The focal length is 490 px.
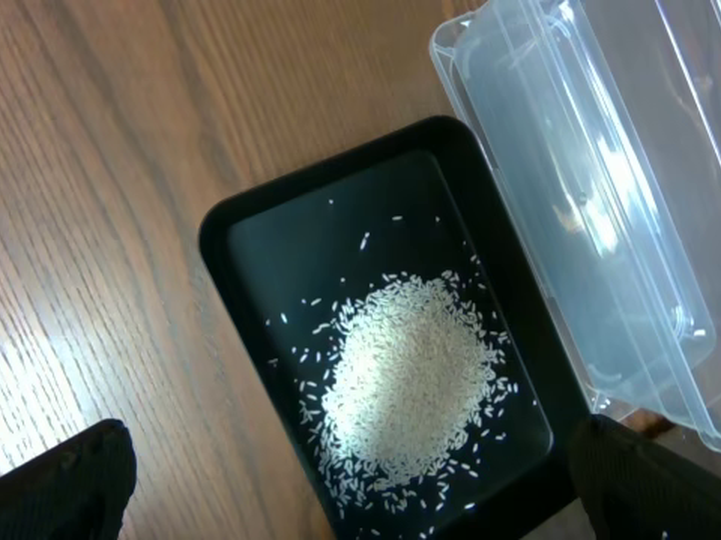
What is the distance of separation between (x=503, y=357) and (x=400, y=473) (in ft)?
0.359

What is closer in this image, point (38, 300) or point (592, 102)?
point (38, 300)

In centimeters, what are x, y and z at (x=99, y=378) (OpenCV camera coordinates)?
(-15.1, 6.3, 27.8)

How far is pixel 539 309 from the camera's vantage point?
0.333 metres

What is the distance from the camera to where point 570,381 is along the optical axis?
0.332 metres

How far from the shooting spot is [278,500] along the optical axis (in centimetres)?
30.5

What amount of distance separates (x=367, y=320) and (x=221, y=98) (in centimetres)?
16.9

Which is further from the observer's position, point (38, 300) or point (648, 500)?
point (38, 300)

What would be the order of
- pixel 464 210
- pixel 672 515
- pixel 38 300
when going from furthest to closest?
1. pixel 464 210
2. pixel 38 300
3. pixel 672 515

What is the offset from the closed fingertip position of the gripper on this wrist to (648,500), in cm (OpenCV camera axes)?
(4.7, 0.1, -2.1)

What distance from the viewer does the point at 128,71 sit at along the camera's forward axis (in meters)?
0.287

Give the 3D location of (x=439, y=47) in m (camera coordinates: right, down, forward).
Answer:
(0.056, -0.159, 0.348)

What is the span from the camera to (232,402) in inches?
11.77

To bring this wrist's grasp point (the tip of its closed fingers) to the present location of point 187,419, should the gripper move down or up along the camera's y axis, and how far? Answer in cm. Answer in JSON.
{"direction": "down", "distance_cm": 5.6}

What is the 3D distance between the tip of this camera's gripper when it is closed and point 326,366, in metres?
0.224

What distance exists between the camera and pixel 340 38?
1.069 feet

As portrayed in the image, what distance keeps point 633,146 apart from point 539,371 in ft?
0.619

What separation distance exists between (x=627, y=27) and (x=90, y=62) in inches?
13.94

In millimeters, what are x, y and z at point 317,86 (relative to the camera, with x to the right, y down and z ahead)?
(-28, -121, 320)

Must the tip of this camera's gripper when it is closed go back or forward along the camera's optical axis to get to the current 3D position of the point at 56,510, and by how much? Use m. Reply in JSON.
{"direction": "back", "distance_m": 0.025}

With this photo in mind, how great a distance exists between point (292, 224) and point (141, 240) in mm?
91

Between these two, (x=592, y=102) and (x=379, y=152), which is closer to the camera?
(x=379, y=152)

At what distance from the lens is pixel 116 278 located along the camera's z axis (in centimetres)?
28.2

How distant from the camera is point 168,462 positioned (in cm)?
28.8

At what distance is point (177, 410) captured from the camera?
0.290m

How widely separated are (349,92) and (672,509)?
0.997 ft

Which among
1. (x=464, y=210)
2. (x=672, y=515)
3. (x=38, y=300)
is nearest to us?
(x=672, y=515)
